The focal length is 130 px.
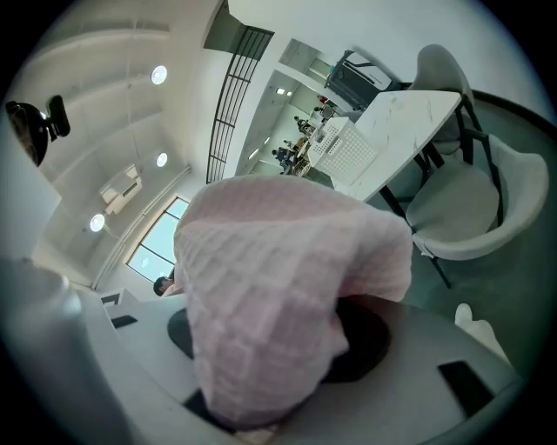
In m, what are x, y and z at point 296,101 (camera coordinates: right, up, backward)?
(0.732, 4.791, -4.167)

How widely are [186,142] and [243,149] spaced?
8.476 ft

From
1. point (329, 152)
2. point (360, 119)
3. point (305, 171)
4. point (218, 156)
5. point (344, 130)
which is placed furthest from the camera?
point (218, 156)

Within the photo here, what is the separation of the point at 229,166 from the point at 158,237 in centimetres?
408.9

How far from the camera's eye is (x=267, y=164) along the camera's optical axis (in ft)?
18.663

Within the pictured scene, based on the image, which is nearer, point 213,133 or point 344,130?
point 344,130

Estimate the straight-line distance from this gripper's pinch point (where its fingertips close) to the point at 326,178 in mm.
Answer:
2893

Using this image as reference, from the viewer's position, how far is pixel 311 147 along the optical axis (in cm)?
78.6

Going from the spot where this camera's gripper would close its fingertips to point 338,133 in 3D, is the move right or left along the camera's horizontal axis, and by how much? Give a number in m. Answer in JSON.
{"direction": "right", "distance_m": 0.250}

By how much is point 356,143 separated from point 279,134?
577.2 centimetres

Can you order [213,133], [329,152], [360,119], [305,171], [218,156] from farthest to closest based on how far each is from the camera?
[218,156] > [213,133] > [305,171] > [360,119] > [329,152]

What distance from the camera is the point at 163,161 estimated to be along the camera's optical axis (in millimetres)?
3757

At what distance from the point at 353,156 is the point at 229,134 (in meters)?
4.916

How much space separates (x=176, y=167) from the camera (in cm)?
520.5

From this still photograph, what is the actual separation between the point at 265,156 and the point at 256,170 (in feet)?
2.623

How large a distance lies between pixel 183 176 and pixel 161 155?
180.2 cm

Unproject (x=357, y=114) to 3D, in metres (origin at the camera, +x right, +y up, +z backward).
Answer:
(0.719, 0.971, -0.893)

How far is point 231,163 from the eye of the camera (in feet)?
15.977

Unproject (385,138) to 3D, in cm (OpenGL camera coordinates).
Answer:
(51.3, 39.5, -46.6)

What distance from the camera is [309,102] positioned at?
13.432ft

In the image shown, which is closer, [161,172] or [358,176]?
[358,176]

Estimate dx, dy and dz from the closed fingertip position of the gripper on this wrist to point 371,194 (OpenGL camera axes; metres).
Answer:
(0.398, 0.165, -0.375)

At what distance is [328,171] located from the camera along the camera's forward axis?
1.942ft

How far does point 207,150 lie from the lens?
4.594m

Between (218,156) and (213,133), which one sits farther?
(218,156)

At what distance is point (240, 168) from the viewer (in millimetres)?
5313
